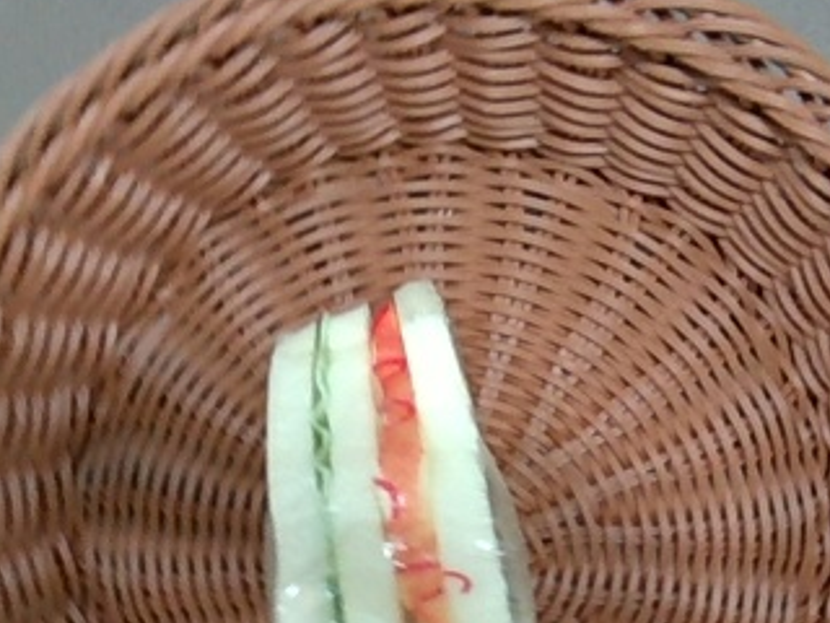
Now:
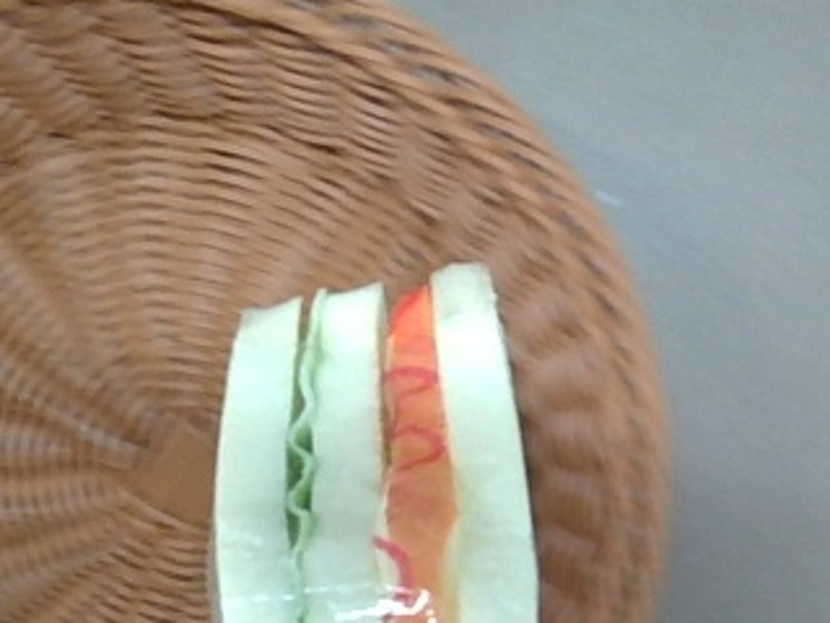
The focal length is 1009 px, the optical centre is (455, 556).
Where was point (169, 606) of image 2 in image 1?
out of view
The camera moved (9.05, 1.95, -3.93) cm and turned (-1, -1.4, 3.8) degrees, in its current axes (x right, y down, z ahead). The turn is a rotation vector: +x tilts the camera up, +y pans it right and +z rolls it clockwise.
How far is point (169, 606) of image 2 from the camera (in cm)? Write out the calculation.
Match in image 1: out of view, so can't triangulate
Depth by eye ≈ 34.4 cm
